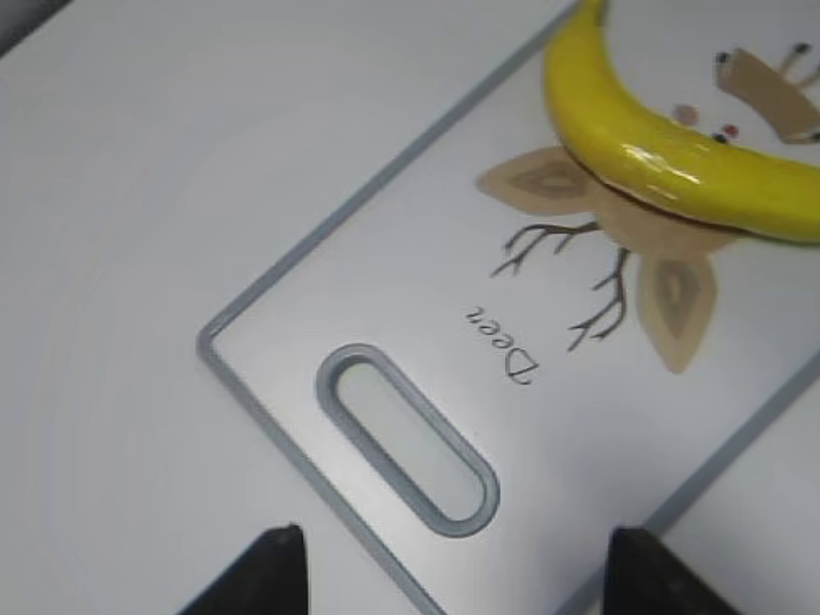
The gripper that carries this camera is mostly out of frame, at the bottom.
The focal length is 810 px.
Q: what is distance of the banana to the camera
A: 14.4 inches
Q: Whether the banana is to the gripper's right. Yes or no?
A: yes
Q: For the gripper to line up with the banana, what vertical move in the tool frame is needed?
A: up by 1.0 inches
